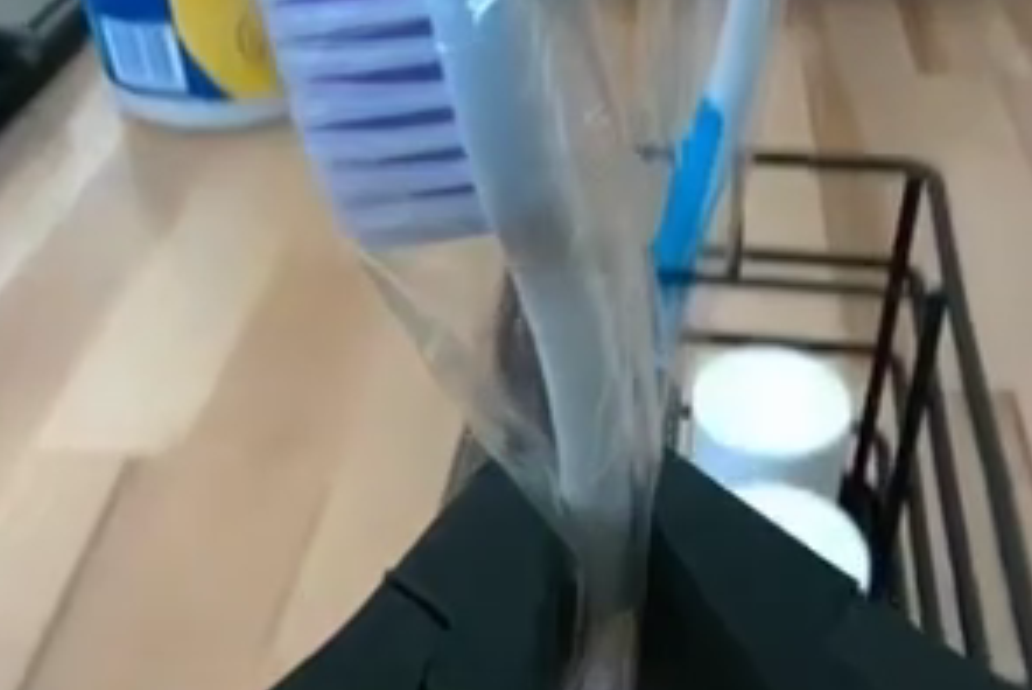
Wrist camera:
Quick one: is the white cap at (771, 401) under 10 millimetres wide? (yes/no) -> no
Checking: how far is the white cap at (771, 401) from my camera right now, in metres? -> 0.176 metres
